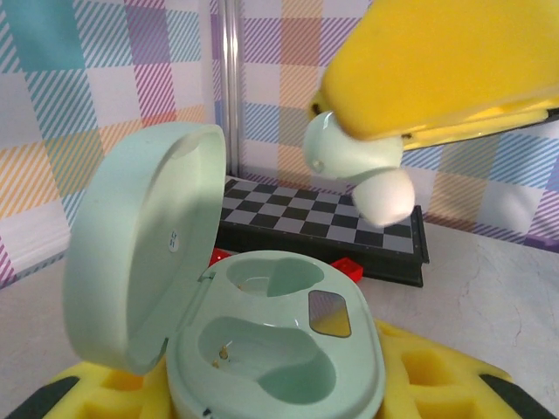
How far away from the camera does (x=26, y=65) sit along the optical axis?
0.436 meters

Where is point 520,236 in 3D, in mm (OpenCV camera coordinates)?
(460, 48, 636)

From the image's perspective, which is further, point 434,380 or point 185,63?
point 185,63

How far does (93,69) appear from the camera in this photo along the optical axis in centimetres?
51.4

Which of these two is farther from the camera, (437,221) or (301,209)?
(437,221)

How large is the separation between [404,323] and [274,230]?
216 mm

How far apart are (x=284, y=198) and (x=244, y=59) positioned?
36.9 centimetres

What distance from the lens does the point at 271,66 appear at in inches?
29.57

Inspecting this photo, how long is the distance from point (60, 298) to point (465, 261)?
1.865 ft

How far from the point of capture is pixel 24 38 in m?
0.429

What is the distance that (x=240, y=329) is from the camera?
0.066 metres

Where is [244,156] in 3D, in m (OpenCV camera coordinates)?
(-0.077, -0.137, 0.874)

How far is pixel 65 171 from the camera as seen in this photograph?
0.509m

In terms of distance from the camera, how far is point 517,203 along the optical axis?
0.619 metres

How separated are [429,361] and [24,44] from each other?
1.826ft

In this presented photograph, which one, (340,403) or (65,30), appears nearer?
(340,403)

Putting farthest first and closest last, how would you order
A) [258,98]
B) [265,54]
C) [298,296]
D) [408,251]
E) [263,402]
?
1. [258,98]
2. [265,54]
3. [408,251]
4. [298,296]
5. [263,402]

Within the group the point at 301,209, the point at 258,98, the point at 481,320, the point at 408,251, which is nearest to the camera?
the point at 481,320

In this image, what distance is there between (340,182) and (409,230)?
27.9 cm

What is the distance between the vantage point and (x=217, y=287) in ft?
0.255

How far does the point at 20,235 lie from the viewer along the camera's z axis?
470 mm

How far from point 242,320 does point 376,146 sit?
0.044 metres

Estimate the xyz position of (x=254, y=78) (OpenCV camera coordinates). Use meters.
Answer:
(-0.045, -0.302, 0.779)
